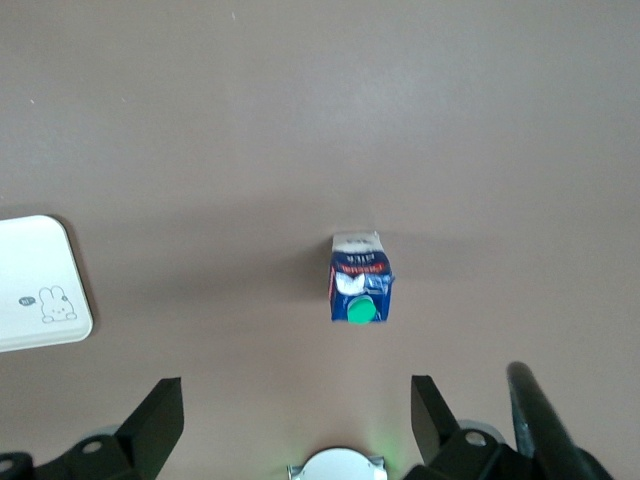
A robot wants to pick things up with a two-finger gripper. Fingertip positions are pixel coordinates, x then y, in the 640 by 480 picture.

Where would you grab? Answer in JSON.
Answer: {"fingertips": [[323, 299], [396, 296]]}

